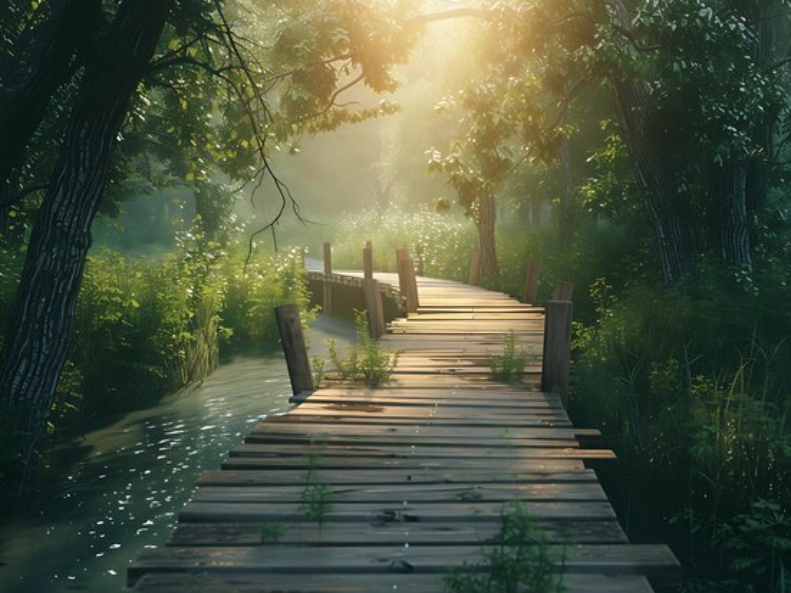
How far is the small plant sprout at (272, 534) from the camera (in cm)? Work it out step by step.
Edge pixels: (259, 531), (285, 531)
True size ≈ 12.8 cm
Size in pixels = 285 - 259 = 26 px
Focal length ≈ 850 px
Distance = focal length · true size / size in pixels = 850 · 12.8 / 26 = 418.5 cm
